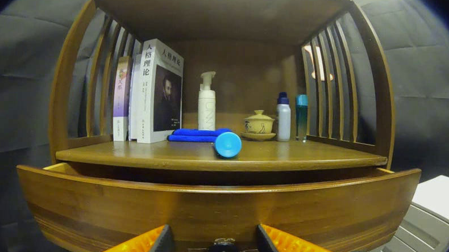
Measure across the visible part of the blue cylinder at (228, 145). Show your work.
True size ≈ 3.4 cm
Endpoints: (213, 145), (241, 145)
Size in pixels = 241 − 213 = 28 px
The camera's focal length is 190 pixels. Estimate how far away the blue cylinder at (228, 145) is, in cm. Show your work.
Distance from the camera = focal length × true size ÷ size in pixels = 190 × 3.4 ÷ 28 = 23.1 cm
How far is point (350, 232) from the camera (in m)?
0.148
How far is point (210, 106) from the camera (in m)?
0.441
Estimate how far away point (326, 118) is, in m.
0.409
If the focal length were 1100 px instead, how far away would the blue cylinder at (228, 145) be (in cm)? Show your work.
Distance from the camera = focal length × true size ÷ size in pixels = 1100 × 3.4 ÷ 28 = 133.6 cm
